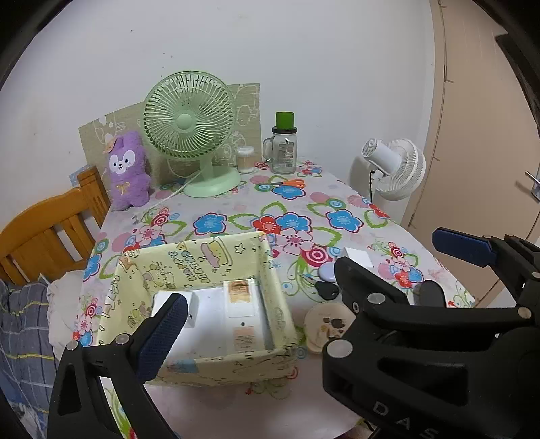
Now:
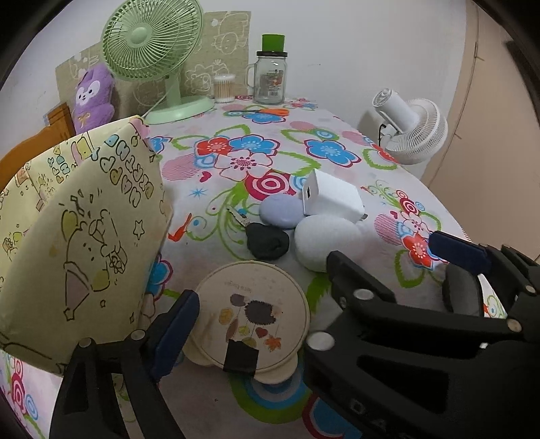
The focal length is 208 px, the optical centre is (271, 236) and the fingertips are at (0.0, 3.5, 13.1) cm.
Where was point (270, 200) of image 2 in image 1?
[322, 267]
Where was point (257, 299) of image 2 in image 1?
[334, 318]
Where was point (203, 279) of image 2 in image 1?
[305, 316]
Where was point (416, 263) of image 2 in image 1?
[403, 287]
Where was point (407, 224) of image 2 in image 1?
[396, 265]
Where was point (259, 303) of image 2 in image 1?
[336, 319]
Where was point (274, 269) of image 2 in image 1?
[336, 304]
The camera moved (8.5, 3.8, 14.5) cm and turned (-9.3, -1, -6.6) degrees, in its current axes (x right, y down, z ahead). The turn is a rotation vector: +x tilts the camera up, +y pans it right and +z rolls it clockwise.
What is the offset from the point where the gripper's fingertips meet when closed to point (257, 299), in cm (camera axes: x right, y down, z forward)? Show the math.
In image 1: (334, 318)
Lens distortion: too large to triangulate
Depth by eye: about 12.3 cm
Right of the camera: about -0.9 cm
Down from the camera: about 3.9 cm
From the fingertips = (right, down, depth) - fingertips = (-0.9, 3.9, 12.3) - (0.0, 3.5, 13.1) = (-0.9, 0.4, -0.8) cm
Between the fingers? yes
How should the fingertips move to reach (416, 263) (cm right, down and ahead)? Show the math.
In image 1: (403, 287)
Lens distortion: too large to triangulate
Depth by eye: about 15.4 cm
Right of the camera: about 13.1 cm
Down from the camera: about 2.5 cm
From the fingertips = (right, down, depth) - fingertips = (13.1, 2.5, 15.4) - (0.0, 3.5, 13.1) = (13.1, -1.0, 2.3) cm
Between the fingers? no
